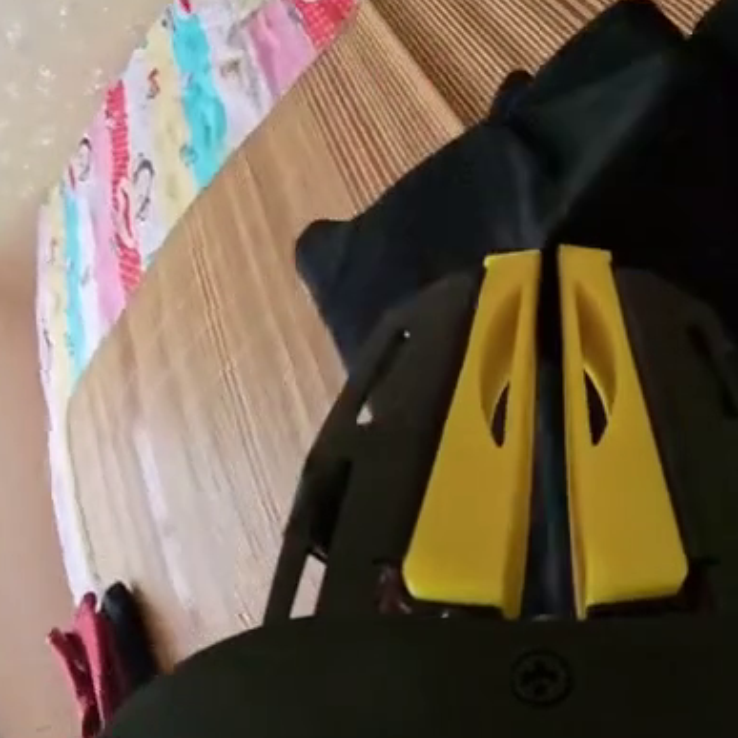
camera to the spot at pixel (246, 88) distance pls
Answer: about 88.1 cm
Let me know the depth of the spot at pixel (107, 119).
Answer: about 141.0 cm
Give me the depth of the spot at pixel (294, 418).
Answer: about 68.3 cm
Which is further into the scene, the spot at pixel (370, 151) or the spot at pixel (298, 46)?
Answer: the spot at pixel (298, 46)
